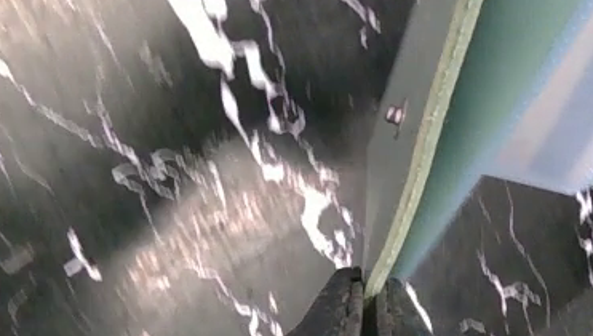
camera-to-surface at [278, 319] distance (cm)	24.9
the surface at [457, 20] distance from viewpoint (cm)	10.7
the surface at [464, 140]/the surface at [339, 50] closer to camera	surface at [464, 140]
the surface at [296, 15] distance from lens (cm)	25.0
